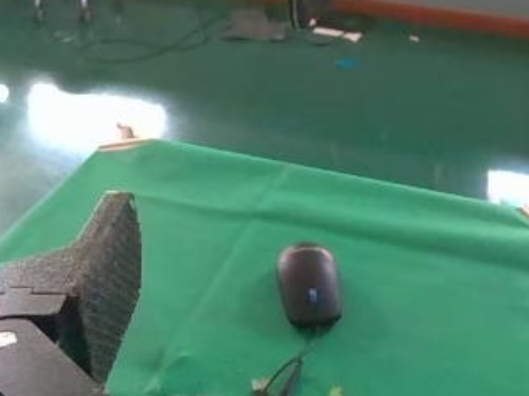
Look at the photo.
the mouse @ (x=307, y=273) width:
54 mm
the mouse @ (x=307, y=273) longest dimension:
77 mm
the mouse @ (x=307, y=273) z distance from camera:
669 mm
